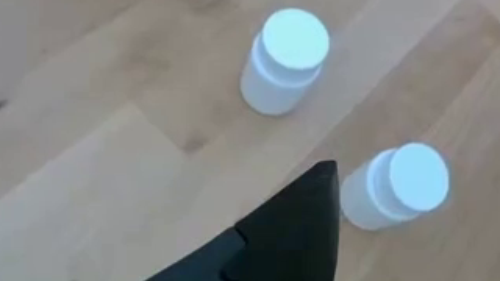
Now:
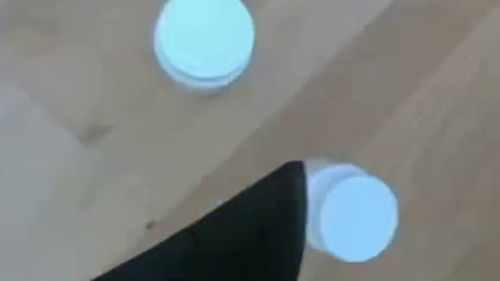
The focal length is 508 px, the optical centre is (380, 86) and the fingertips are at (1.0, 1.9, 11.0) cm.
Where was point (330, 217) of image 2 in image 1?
[398, 176]
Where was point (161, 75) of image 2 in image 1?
[242, 102]
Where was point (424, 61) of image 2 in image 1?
[445, 91]
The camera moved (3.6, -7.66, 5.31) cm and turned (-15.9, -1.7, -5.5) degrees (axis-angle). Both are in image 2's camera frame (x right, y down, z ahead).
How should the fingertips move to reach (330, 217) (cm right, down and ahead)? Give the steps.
Match in image 1: (398, 176)
Lens distortion: small
Corrected for the turn = (398, 176) rotated by (15.9, 1.7, 5.5) degrees = (411, 36)
Disparity in y = 36 - 217 = -181 px
Pixels from centre = 36 - 86 = -50 px
Depth = (focal length * move down - pixels from centre * move ahead) / disparity = (508 * (-7.66) - (-50) * 5.31) / (-181) = (-3891.28 - (-265.5)) / (-181) = -3625.78 / (-181) = 20.0 cm
Right of the camera = (x - centre x) * depth / focal length = (330 - 380) * 20.0 / 508 = -2.0 cm
Down from the camera = (y - centre y) * depth / focal length = (217 - 86) * 20.0 / 508 = 5.2 cm
From the fingertips = (right, down, depth) - fingertips = (-2.0, 5.2, 20.0) - (1.0, 1.9, 11.0) = (-3.0, 3.3, 9.0) cm
Would closing now pinch that exact spot? no
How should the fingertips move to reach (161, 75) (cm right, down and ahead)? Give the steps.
Match in image 1: (242, 102)
Lens distortion: small
Corrected for the turn = (242, 102) rotated by (15.9, 1.7, 5.5) degrees = (260, -54)
Disparity in y = -54 - 75 = -129 px
Pixels from centre = -54 - 86 = -140 px
Depth = (focal length * move down - pixels from centre * move ahead) / disparity = (508 * (-7.66) - (-140) * 5.31) / (-129) = (-3891.28 - (-743.4)) / (-129) = -3147.88 / (-129) = 24.4 cm
Right of the camera = (x - centre x) * depth / focal length = (161 - 380) * 24.4 / 508 = -10.5 cm
Down from the camera = (y - centre y) * depth / focal length = (75 - 86) * 24.4 / 508 = -0.5 cm
From the fingertips = (right, down, depth) - fingertips = (-10.5, -0.5, 24.4) - (1.0, 1.9, 11.0) = (-11.5, -2.4, 13.4) cm
Would closing now pinch that exact spot? no
